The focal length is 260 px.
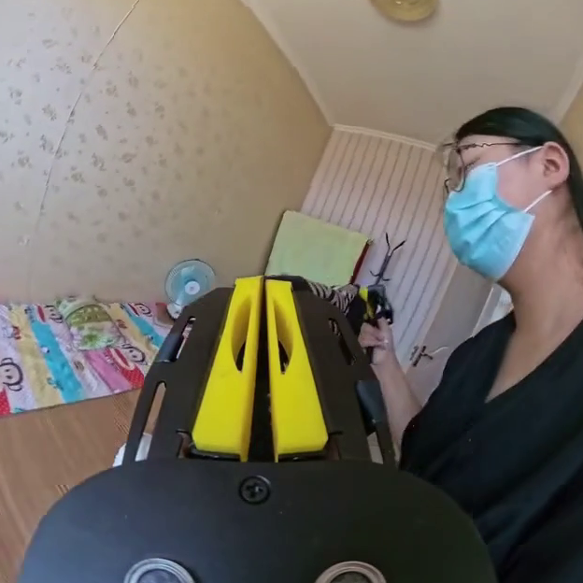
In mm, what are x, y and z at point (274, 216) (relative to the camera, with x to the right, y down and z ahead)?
(-199, -890, 3035)

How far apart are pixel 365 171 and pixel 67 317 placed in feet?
11.391

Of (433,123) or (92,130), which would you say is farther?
(433,123)

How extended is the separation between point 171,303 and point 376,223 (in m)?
2.416

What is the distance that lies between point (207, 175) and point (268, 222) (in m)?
1.111

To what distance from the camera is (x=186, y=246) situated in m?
2.113

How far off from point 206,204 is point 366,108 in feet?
7.527

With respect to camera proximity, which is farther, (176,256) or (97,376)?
(176,256)

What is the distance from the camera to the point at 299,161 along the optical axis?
3.001 metres

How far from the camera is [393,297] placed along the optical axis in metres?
2.721

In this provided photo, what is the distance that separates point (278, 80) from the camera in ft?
6.968

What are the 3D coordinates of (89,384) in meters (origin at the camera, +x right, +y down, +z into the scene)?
(-0.921, 0.438, 0.940)

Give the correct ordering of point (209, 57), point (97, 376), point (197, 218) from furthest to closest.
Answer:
point (197, 218), point (209, 57), point (97, 376)

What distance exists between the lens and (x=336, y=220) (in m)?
3.208

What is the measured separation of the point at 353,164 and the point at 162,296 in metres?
2.840

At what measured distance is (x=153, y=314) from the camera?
1857 mm

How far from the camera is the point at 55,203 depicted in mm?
1063

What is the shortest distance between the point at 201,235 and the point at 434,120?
283.2 centimetres

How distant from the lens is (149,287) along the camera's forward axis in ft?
6.367

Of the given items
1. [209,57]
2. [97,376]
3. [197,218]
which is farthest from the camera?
[197,218]

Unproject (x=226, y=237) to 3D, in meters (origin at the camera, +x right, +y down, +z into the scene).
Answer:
(-0.637, -0.529, 2.504)

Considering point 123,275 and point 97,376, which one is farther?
point 123,275

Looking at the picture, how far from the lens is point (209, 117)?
1.722m
